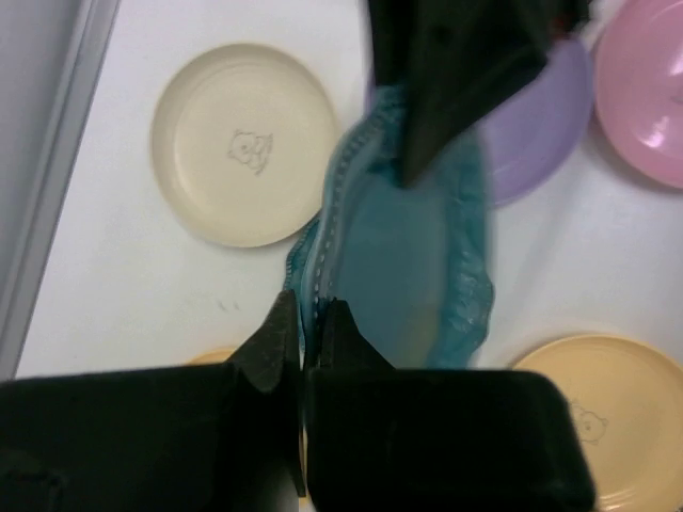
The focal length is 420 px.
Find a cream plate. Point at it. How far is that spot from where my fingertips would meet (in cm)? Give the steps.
Where the fingertips would meet: pixel (326, 308), depth ≈ 14.9 cm
Cream plate: pixel (245, 128), depth ≈ 42.7 cm
Ahead = object depth - fingertip depth = 42.7 - 14.9 = 27.8 cm
Right of the fingertips ≈ -9.5 cm
Down from the fingertips ≈ -15.0 cm
Distance = √(ahead² + right² + down²) = √(27.8² + (-9.5)² + (-15.0)²) = 33.0 cm
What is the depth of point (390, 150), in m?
0.183
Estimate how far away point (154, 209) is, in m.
0.455
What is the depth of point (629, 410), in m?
0.402
